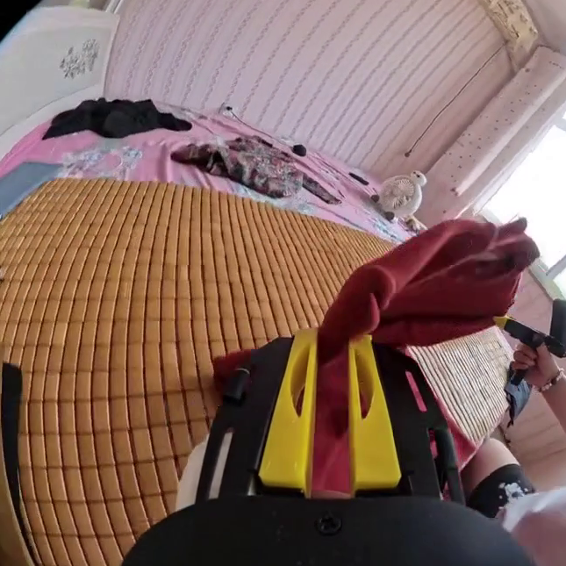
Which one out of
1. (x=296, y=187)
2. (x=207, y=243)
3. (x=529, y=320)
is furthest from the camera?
(x=529, y=320)

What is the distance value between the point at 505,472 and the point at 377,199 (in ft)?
4.932

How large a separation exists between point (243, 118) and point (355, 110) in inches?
33.25

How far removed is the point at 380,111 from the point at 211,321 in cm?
213.3

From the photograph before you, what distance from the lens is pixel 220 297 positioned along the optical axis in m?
0.459

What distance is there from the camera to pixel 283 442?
0.064 metres

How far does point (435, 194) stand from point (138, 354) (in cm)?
248.6

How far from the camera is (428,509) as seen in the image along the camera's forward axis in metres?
0.033

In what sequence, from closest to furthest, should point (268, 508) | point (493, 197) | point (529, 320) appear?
point (268, 508) < point (529, 320) < point (493, 197)

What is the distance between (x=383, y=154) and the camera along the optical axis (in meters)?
1.994

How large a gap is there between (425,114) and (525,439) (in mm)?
3017

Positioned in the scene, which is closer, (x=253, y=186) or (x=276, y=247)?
(x=276, y=247)

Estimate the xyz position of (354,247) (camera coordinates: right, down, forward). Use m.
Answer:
(0.247, -0.129, 0.853)

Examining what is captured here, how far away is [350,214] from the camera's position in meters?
1.088

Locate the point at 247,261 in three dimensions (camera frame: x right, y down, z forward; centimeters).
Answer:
(-8.0, -5.0, 56.4)

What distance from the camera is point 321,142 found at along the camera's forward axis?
184.8 centimetres

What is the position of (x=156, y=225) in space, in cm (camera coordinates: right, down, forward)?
(-28.9, -13.5, 53.4)

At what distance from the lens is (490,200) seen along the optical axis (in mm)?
1613

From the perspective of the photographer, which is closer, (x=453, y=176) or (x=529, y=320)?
(x=529, y=320)

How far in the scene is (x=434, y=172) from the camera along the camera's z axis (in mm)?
1975

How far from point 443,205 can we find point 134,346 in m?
2.407

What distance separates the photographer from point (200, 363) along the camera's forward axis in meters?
0.353
